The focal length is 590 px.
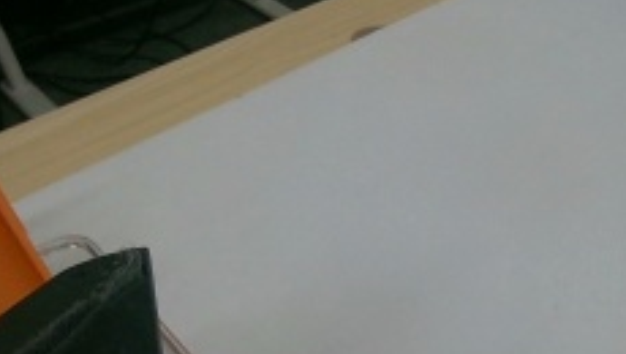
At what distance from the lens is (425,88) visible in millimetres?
410

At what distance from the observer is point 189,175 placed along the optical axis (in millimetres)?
352

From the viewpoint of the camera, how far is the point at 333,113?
392 mm

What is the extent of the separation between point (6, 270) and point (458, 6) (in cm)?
40.0

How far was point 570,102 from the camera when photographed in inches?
15.45

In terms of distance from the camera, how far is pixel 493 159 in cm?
35.2

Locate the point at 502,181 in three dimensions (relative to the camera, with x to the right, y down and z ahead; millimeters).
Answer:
(112, 2, 338)

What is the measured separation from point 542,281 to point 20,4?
1930 millimetres

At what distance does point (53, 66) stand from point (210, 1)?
1.695 ft

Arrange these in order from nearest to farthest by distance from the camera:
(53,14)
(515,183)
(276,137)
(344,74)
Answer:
(515,183), (276,137), (344,74), (53,14)

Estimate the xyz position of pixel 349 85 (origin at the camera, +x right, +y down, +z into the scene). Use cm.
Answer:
(2.7, -6.2, 41.4)

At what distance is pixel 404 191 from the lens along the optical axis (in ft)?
1.10

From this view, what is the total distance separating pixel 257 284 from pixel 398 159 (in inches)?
4.71

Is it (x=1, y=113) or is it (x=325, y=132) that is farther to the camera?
(x=1, y=113)

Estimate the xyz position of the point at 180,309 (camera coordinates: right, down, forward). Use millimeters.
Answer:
(-61, 62, 283)

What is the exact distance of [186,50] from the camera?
1.76m

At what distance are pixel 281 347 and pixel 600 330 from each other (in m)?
0.15

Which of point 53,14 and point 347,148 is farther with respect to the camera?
point 53,14

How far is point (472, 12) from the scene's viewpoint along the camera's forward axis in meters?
0.49

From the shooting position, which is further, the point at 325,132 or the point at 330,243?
the point at 325,132

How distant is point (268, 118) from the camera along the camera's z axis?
0.39m

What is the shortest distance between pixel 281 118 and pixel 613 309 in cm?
22.8

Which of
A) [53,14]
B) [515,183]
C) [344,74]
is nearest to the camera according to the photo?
[515,183]
